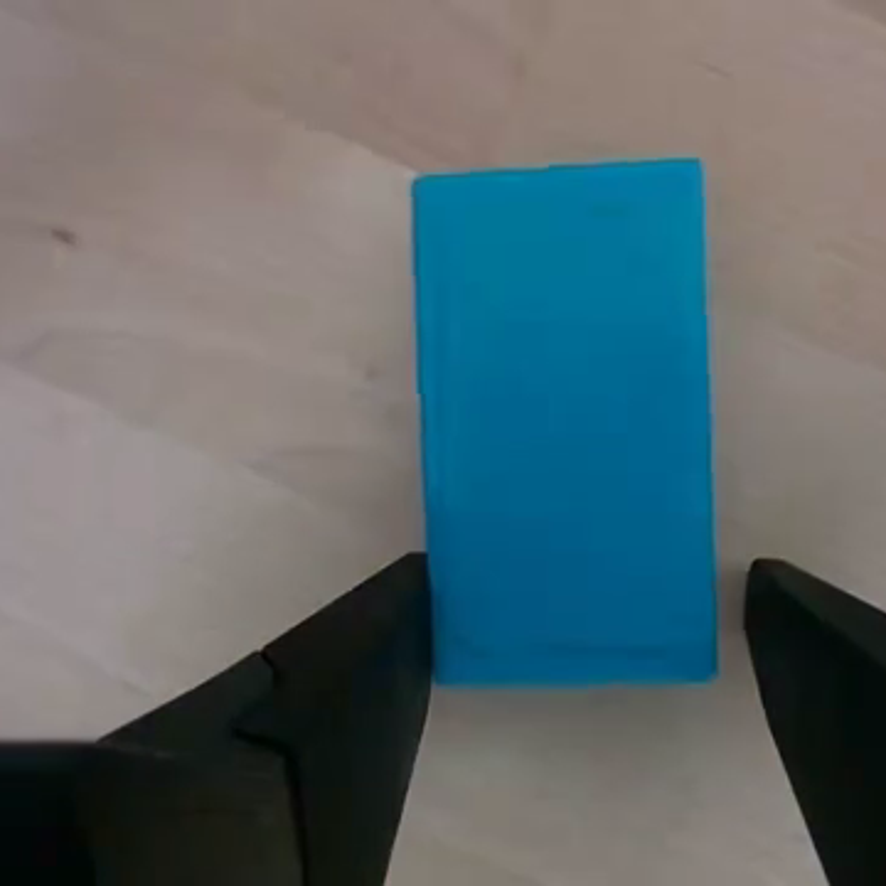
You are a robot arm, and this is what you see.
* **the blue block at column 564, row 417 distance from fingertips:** 31 mm.
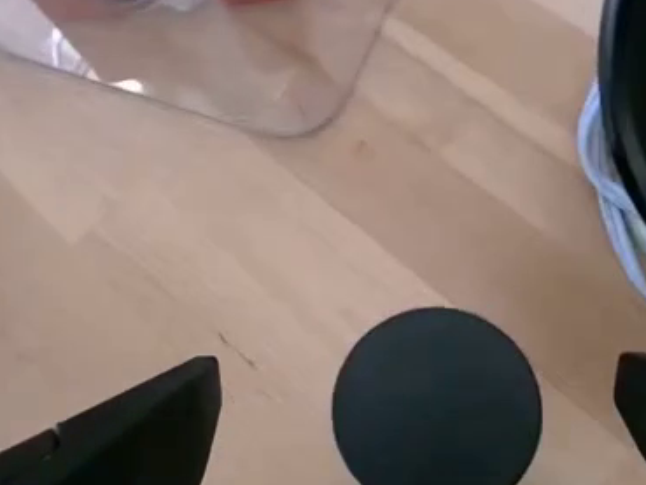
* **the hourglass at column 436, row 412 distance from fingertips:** 18 mm.
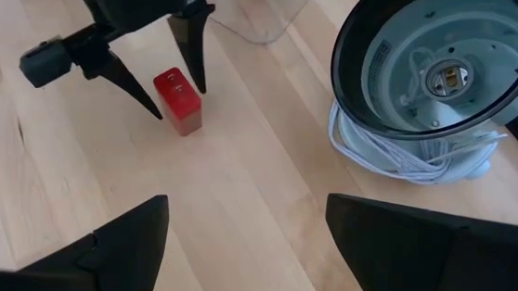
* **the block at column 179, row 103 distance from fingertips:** 185 mm.
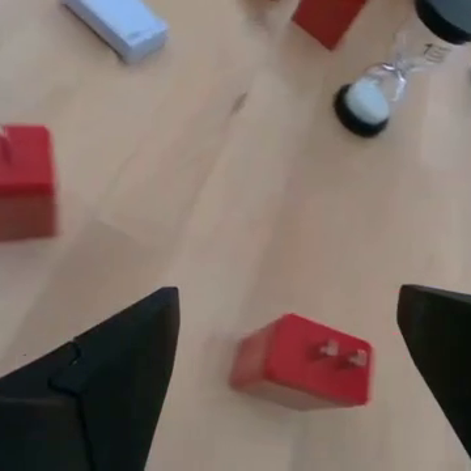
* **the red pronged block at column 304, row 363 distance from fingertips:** 70 mm.
